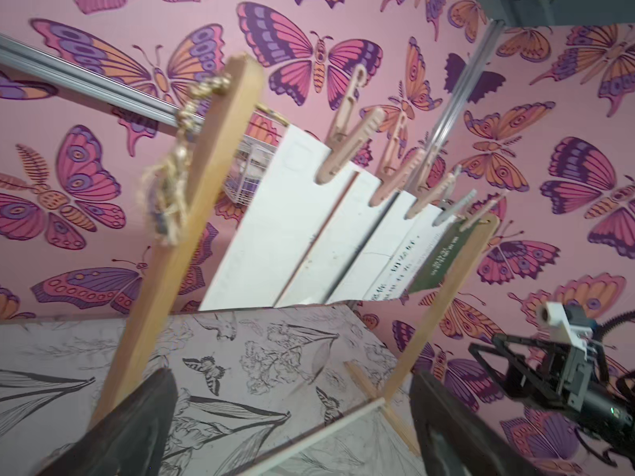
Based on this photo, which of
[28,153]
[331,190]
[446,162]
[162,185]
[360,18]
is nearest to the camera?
[162,185]

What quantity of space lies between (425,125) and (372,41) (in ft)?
1.051

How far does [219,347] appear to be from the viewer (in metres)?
0.571

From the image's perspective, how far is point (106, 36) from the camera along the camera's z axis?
353 millimetres

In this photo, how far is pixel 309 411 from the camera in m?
0.542

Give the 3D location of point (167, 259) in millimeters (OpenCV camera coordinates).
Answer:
(-80, 11, 136)

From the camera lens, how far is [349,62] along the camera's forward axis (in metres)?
0.601

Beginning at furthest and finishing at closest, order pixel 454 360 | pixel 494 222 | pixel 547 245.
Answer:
pixel 454 360
pixel 547 245
pixel 494 222

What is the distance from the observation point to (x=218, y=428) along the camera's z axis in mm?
430

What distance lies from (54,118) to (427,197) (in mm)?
520

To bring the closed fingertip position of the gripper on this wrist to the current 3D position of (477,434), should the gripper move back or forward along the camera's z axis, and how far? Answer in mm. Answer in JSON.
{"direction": "back", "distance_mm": 27}

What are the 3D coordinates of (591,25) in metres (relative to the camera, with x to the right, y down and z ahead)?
(0.635, -0.464, 0.674)

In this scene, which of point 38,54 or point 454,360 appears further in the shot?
point 454,360

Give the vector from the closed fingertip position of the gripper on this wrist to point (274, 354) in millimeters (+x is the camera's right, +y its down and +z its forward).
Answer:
(-97, 207, 533)

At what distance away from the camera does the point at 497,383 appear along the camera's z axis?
0.454 metres

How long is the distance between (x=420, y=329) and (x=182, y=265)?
56.9 cm

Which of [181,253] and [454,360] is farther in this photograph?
[454,360]

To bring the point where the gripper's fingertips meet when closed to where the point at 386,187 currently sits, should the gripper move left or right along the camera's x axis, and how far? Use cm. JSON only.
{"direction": "right", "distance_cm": 6.8}

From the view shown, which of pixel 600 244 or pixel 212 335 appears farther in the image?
pixel 600 244

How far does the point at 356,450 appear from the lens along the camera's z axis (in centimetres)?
51.9

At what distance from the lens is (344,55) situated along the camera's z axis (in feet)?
1.923

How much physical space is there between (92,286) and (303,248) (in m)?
0.506

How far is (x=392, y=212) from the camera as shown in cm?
27.6

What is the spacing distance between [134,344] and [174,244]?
6.9 centimetres

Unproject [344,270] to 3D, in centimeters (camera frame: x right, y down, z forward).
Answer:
(2.6, 3.1, 28.3)

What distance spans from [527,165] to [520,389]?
0.544 meters

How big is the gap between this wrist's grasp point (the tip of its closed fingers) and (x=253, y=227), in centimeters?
10.9
